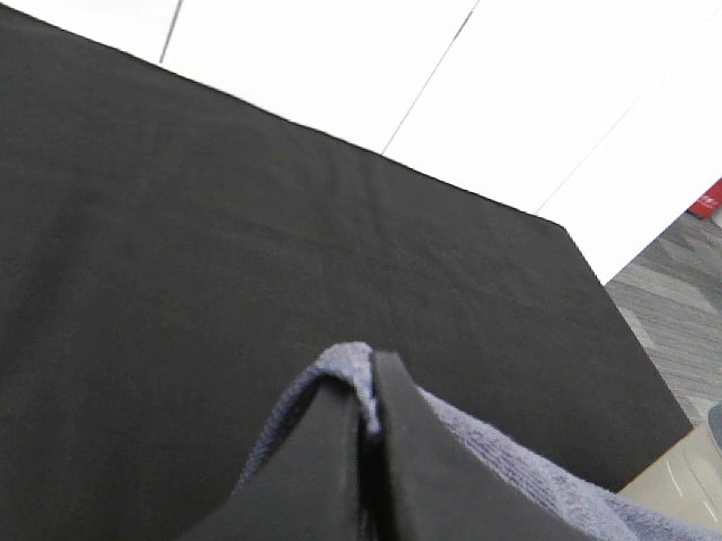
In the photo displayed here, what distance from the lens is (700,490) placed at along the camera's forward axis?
0.456 meters

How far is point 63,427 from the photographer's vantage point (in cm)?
40.6

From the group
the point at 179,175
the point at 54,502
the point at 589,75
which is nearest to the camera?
the point at 54,502

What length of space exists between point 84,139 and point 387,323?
1.328ft

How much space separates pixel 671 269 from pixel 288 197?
335.9 cm

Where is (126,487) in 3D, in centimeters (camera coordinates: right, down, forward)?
(-16.3, 15.0, 40.0)

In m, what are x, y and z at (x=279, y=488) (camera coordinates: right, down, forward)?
(-0.010, 0.027, 0.072)

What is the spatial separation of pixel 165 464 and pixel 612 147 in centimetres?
99.8

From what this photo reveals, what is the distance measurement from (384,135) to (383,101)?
6.6 centimetres

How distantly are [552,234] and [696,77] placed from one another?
372mm

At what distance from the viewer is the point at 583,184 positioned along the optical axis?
1.149 metres

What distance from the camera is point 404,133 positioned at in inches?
38.93

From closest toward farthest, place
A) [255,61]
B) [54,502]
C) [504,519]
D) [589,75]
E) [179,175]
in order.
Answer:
[504,519]
[54,502]
[179,175]
[255,61]
[589,75]

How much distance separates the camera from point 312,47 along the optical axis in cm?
86.2

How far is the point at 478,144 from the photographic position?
1.032m

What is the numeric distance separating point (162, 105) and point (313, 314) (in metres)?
0.378

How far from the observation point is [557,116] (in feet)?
3.344

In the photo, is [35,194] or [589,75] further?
[589,75]

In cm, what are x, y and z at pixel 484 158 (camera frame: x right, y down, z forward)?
(23.4, -21.2, 105.4)

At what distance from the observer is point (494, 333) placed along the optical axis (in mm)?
761

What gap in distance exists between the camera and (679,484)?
18.59 inches

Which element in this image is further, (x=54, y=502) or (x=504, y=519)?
(x=54, y=502)

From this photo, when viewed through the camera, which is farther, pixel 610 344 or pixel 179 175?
pixel 610 344
